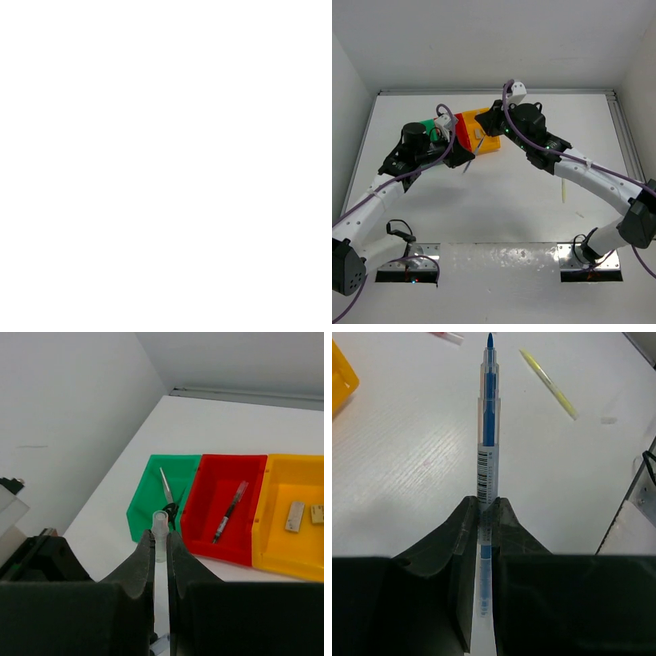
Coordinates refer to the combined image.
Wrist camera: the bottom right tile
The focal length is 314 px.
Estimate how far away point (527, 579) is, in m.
0.04
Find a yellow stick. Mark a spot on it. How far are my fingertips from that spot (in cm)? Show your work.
Where the fingertips would meet: at (484, 503), depth ≈ 14.9 cm
Yellow stick: at (550, 385), depth ≈ 51.0 cm
Ahead = object depth − fingertip depth = 51.0 − 14.9 = 36.1 cm
Right of the fingertips ≈ 9.2 cm
Down from the fingertips ≈ -15.4 cm
Total distance = √(ahead² + right² + down²) = √(36.1² + 9.2² + (-15.4)²) = 40.3 cm
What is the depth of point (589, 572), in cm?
3.4
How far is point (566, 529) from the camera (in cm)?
44.1
